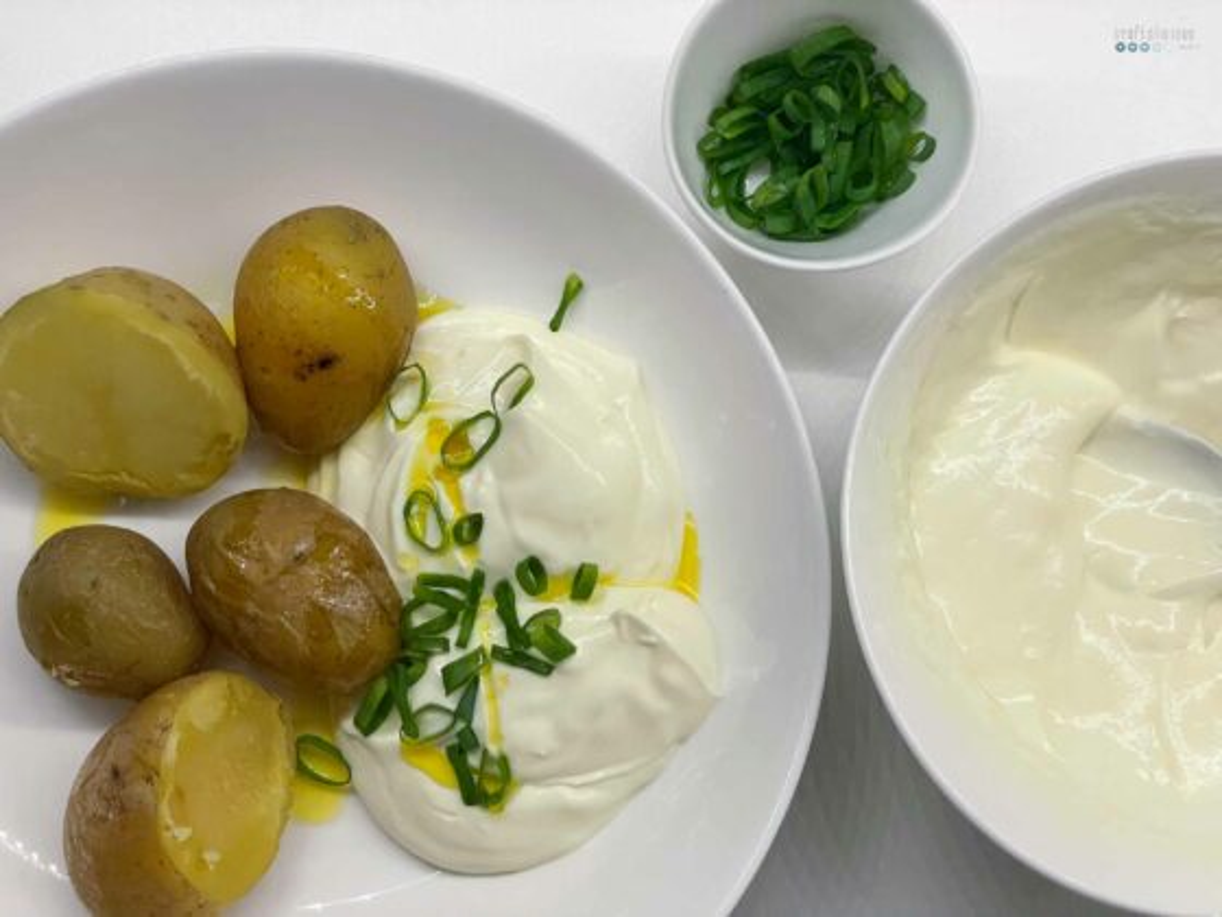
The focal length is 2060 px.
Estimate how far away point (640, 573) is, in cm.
52.6
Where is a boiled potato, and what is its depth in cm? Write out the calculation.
Location: (321, 324)
Edges: (302, 450), (339, 208)
Apparent size = √((339 − 302)² + (450 − 208)²) = 245 px
Actual size ≈ 6.1 cm
Distance from the camera = focal length × actual size ÷ apparent size = 2060 × 6.1 ÷ 245 = 51.3 cm
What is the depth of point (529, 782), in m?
0.517
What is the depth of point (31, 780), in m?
0.521
